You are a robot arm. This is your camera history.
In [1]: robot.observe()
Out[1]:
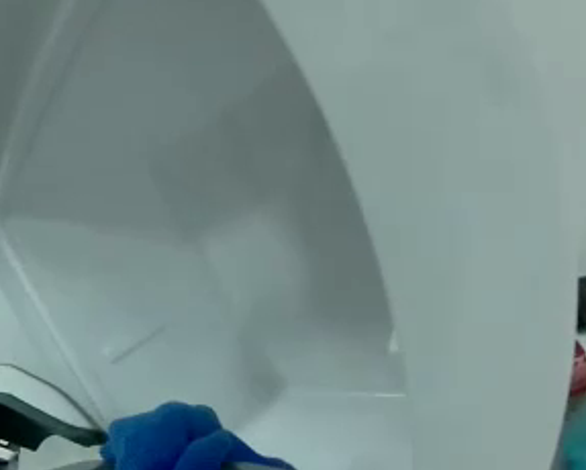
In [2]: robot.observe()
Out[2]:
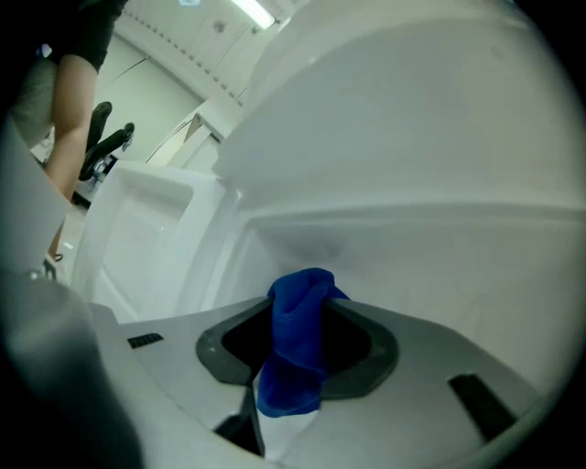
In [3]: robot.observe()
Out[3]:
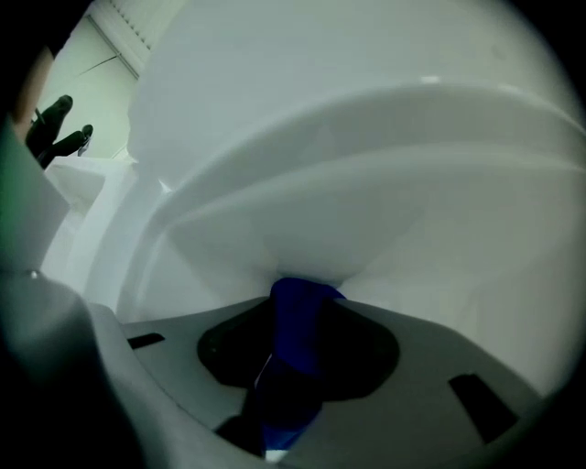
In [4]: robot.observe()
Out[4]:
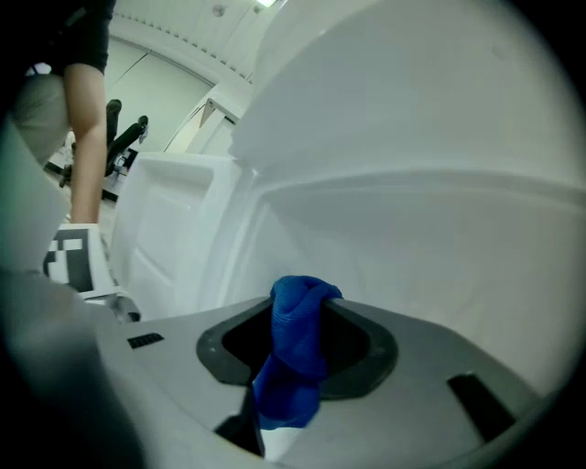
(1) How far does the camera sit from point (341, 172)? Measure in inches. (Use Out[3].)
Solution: 3.1 inches
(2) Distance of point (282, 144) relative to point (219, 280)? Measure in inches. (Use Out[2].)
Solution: 3.8 inches
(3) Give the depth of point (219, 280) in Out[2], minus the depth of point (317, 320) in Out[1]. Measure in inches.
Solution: -7.6 inches
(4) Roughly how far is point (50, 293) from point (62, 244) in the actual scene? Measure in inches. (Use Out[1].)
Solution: 1.7 inches
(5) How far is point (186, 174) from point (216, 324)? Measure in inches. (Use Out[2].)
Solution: 5.6 inches
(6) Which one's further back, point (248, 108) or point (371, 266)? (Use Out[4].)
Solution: point (371, 266)
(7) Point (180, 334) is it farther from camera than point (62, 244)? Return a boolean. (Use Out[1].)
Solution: true
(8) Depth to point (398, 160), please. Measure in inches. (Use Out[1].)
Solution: 2.5 inches
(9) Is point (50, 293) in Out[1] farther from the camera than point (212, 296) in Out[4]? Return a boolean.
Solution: true
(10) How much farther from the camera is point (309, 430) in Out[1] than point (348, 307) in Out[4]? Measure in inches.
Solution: 6.9 inches
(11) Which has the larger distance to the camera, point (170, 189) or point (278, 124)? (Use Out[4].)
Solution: point (170, 189)
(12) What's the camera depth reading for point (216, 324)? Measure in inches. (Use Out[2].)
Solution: 2.3 inches
